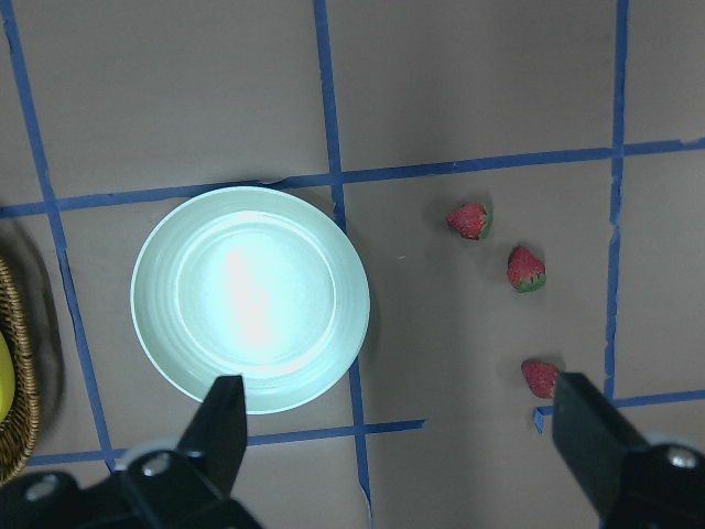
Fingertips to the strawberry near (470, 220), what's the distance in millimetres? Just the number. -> 281
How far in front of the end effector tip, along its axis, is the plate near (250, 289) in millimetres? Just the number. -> 283
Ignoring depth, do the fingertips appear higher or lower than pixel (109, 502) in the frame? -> higher
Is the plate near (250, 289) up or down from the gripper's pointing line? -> down
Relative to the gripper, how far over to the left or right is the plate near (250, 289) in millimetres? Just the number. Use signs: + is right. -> -114
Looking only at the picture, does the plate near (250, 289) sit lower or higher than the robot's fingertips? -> higher
